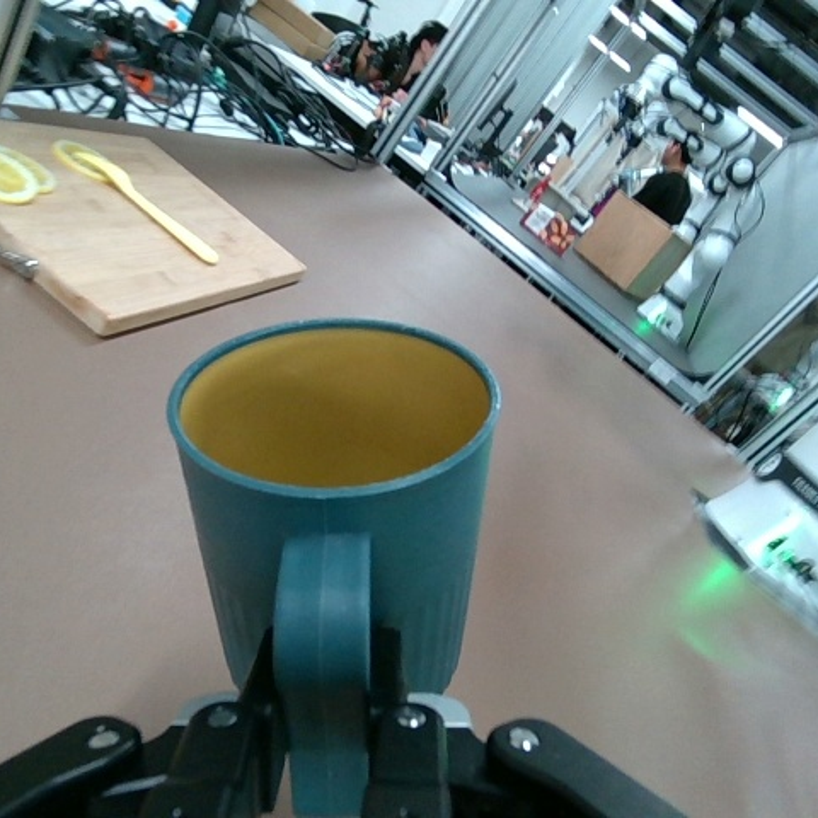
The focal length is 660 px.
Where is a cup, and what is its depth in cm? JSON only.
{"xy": [334, 435], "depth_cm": 20.3}
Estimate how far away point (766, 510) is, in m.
0.920
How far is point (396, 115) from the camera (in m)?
1.574
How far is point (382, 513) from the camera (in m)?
0.135
